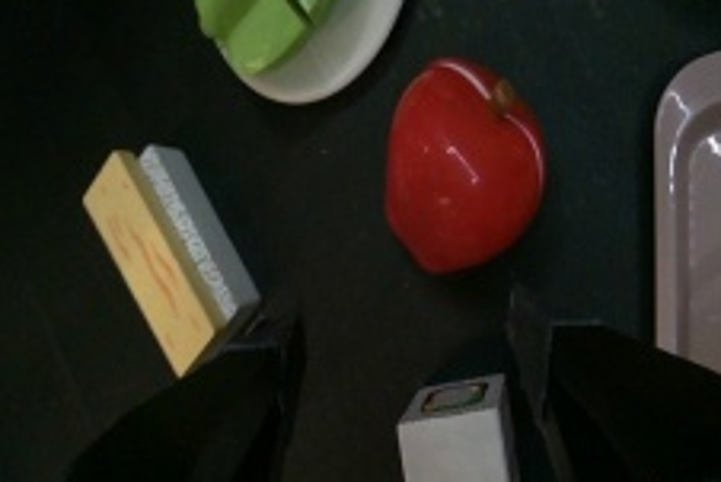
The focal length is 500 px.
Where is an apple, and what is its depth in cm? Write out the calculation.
Position in the image: (467, 154)
Edges: (387, 165), (543, 165)
Size in pixels = 543 − 387 = 156 px
Real size ≈ 5.9 cm
Distance from the camera = focal length × real size ÷ size in pixels = 500 × 5.9 ÷ 156 = 18.9 cm
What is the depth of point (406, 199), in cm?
19.5
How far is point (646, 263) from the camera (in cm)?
19.3
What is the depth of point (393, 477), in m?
0.23
